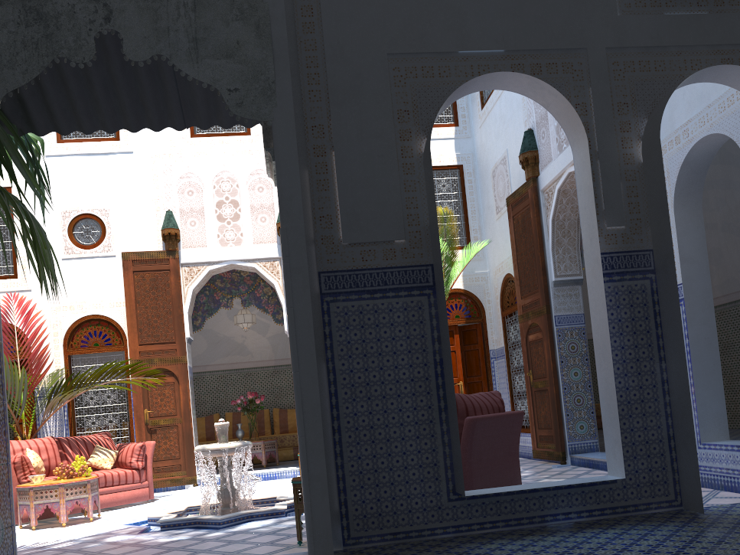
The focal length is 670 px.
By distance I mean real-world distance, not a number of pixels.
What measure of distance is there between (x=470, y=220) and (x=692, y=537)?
5799 mm

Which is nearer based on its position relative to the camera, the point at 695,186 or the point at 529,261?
the point at 695,186

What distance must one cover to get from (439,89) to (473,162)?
5.07 meters

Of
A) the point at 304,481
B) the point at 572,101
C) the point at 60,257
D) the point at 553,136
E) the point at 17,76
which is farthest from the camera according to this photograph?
the point at 60,257

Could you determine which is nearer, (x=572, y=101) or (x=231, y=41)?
(x=231, y=41)

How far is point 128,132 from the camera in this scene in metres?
7.53

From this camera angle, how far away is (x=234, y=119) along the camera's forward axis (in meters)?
3.57

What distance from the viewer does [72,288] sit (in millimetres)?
7126

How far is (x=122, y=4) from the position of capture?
2.56m

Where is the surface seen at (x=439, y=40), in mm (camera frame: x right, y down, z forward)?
(292, -972, 2980)

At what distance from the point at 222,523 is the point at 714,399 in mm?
3040

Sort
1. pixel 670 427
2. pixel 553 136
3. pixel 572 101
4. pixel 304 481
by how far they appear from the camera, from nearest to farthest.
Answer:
pixel 304 481 < pixel 670 427 < pixel 572 101 < pixel 553 136

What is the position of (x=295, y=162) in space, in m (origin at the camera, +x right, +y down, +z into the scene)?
(-0.27, -0.41, 2.51)

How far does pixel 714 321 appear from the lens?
3897 mm

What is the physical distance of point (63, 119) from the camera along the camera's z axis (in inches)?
134

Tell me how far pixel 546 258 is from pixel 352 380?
12.1ft

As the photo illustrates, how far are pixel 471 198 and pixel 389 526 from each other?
18.7 feet

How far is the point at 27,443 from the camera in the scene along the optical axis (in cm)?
558

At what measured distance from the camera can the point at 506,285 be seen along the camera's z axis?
7.13 metres

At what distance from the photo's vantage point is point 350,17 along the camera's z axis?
2955 millimetres

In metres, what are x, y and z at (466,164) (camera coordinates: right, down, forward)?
(1.10, -1.26, 7.89)

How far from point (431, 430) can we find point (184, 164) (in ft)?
18.6

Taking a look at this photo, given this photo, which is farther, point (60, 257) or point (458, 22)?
point (60, 257)
